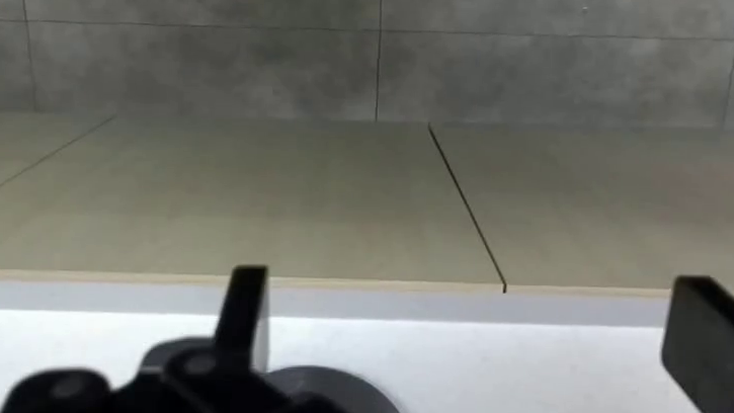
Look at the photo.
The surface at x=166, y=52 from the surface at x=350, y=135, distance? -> Roughly 42.8 centimetres.
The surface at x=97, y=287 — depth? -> Close to 48.9 centimetres.
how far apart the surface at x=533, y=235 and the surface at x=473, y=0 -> ~70.5 centimetres
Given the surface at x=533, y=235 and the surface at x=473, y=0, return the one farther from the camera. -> Farther: the surface at x=473, y=0
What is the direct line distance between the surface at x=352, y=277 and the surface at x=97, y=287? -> Close to 17.4 centimetres.
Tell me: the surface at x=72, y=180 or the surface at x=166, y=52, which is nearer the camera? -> The closer one is the surface at x=72, y=180.
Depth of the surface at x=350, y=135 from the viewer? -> The depth is 101.5 centimetres.
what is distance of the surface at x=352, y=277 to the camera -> It's 52.6 centimetres away.
